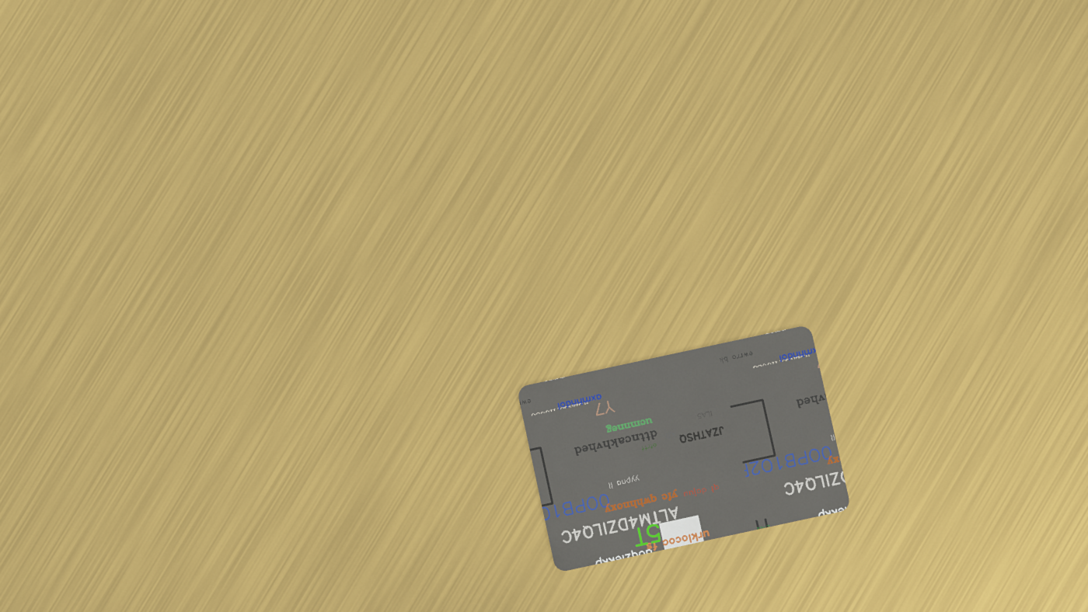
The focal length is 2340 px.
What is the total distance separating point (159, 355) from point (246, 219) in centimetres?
4.6

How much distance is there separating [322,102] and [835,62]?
149 mm

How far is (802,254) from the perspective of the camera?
0.67 meters

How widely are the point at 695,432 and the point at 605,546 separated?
0.135 ft

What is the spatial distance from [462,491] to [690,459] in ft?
0.21

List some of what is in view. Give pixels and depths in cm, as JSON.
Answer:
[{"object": "card", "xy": [683, 448], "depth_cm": 66.8}]

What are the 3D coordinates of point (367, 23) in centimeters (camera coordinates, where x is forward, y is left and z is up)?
(67.8, 5.1, 8.2)

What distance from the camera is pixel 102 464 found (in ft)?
2.19

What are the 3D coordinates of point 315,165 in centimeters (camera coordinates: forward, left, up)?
(67.5, 6.6, 4.0)

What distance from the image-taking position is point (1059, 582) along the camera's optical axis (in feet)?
2.18

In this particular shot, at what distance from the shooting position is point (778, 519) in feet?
2.19

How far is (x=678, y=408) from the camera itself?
2.194ft

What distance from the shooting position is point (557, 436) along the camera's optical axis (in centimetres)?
66.8

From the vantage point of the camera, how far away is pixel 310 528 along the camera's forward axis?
2.188 ft

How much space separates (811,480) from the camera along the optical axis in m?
0.67
